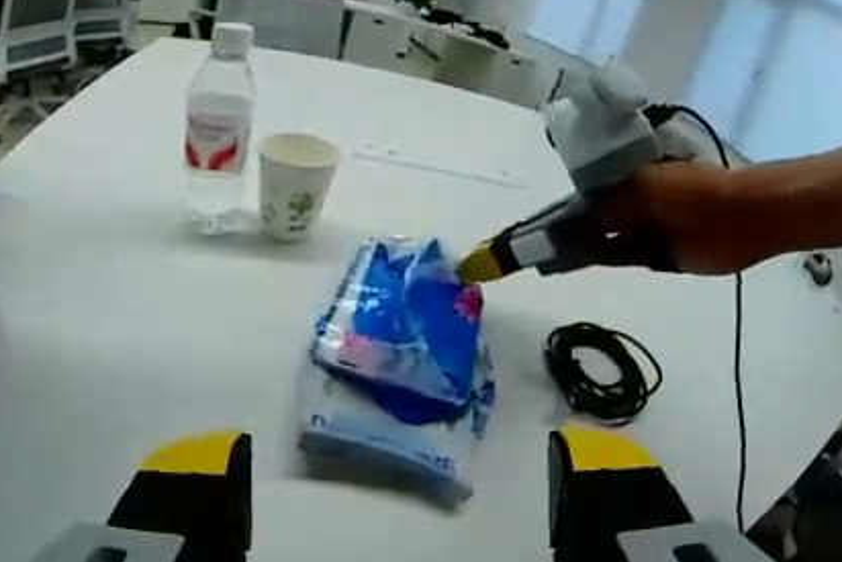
### Tell me how wide the paper cup at (287, 168) is. Measure in inches. No need to be exact. Digits only.
2

### Check the length of the paper cup at (287, 168). Measure in inches. No need to be exact. Digits only.
4

